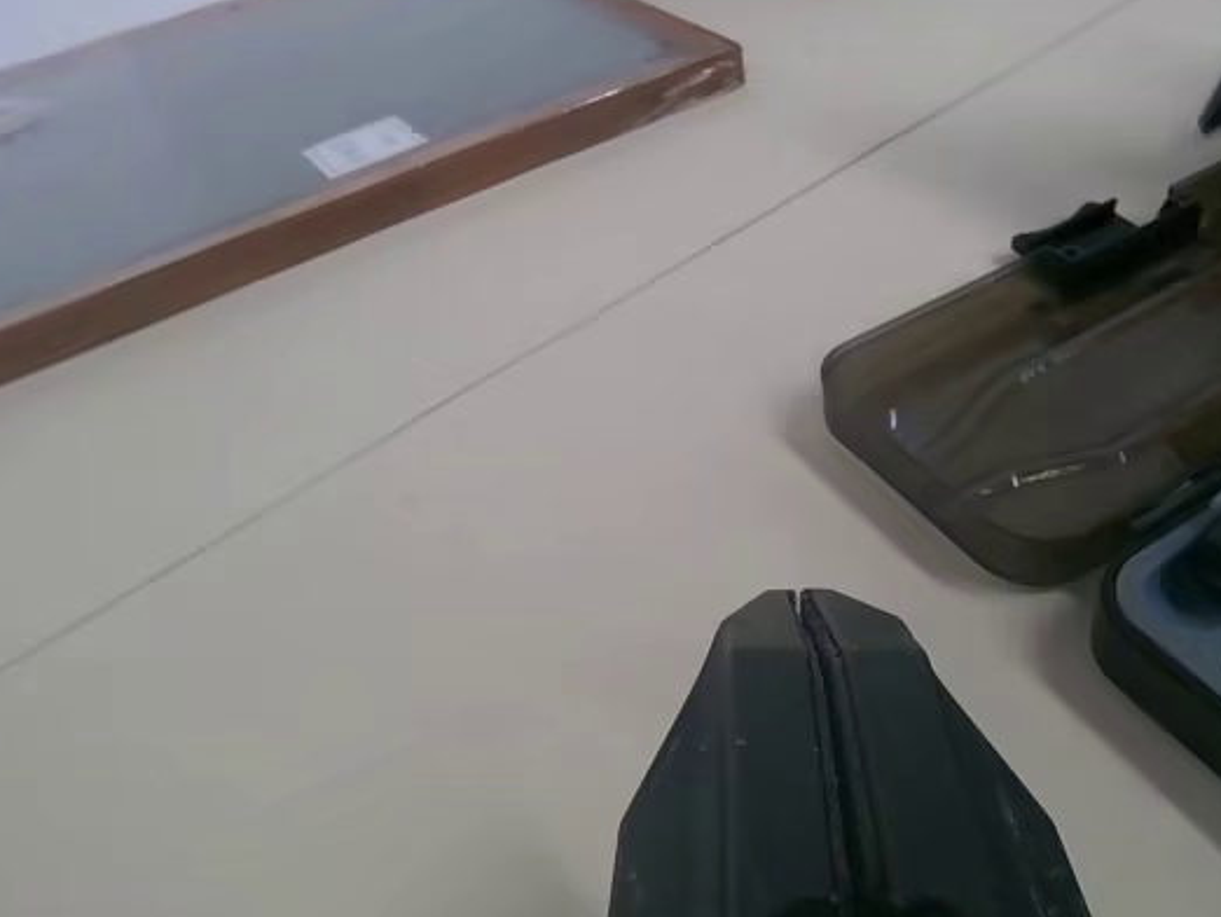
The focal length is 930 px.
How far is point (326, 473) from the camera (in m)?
0.240
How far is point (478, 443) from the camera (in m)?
0.241
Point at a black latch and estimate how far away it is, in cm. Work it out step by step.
Location: (1093, 246)
Endpoints: (1037, 270), (1191, 201)
Size in pixels = √((1191 − 1037)² + (270 − 201)²) = 169 px
Actual size ≈ 4.8 cm
Distance = focal length × actual size / size in pixels = 930 × 4.8 / 169 = 26.4 cm
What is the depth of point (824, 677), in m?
0.073
